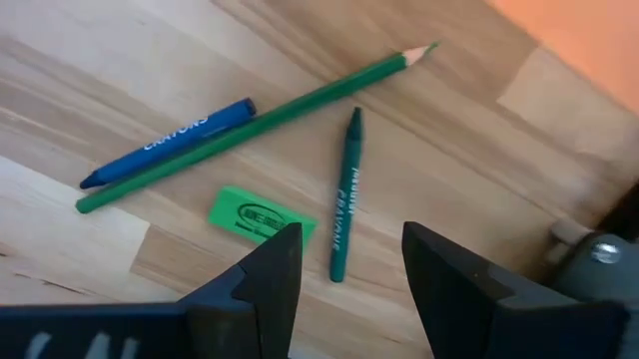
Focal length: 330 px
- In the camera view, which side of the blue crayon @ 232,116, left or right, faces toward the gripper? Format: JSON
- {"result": "right"}
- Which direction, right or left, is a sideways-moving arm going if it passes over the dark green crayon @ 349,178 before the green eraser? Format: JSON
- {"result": "left"}
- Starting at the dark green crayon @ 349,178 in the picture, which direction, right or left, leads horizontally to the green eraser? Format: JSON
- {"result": "left"}
